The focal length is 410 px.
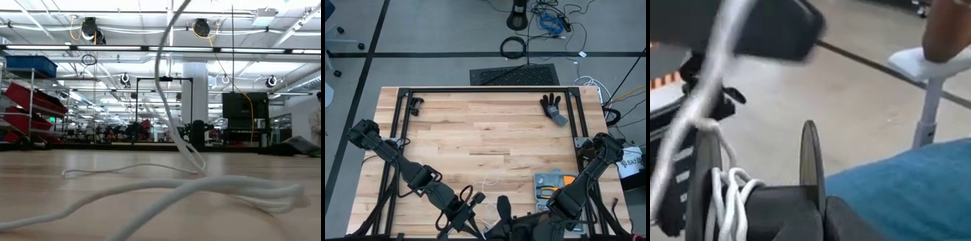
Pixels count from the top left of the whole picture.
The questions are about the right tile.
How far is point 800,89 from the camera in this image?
2327 millimetres

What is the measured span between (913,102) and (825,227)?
224.0 cm

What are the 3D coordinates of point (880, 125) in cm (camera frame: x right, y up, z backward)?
(34.1, -2.5, -206.5)

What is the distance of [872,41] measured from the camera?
293.8 centimetres

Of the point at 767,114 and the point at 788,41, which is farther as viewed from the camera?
the point at 767,114

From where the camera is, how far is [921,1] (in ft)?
10.508

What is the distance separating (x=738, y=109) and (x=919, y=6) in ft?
6.063

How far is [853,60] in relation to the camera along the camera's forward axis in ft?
8.773

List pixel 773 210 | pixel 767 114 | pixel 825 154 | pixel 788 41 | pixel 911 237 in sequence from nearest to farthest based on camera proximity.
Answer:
pixel 788 41 → pixel 773 210 → pixel 911 237 → pixel 825 154 → pixel 767 114

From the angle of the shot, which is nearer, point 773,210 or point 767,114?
point 773,210

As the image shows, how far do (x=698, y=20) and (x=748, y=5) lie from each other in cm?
1.1

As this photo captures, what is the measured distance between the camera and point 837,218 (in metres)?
0.087

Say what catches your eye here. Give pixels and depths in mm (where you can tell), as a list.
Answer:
- cord (719, 80)
- black reel (757, 213): 124 mm

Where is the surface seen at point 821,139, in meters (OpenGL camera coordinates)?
(0.050, -0.094, -1.929)

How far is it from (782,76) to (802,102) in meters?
0.303

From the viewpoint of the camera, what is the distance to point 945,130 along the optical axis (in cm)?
200.5

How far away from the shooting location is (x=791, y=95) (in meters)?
2.255

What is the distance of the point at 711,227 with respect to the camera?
0.393 ft
